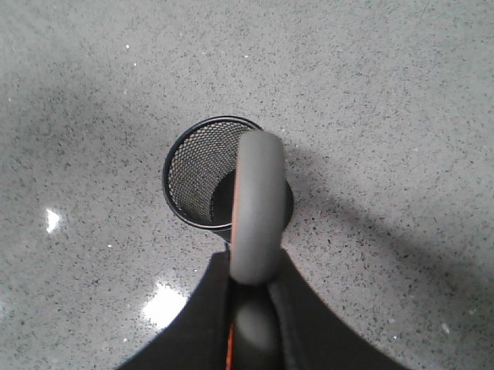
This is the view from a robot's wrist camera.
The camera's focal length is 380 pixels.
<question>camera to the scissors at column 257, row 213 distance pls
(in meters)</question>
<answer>About 0.084 m</answer>
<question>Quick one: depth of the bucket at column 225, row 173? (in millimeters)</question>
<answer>About 372 mm</answer>
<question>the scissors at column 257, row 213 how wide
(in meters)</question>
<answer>About 0.012 m</answer>
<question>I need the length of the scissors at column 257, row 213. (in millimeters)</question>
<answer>About 37 mm</answer>
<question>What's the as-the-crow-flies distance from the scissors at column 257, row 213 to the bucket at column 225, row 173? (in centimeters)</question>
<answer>About 28.9 cm</answer>
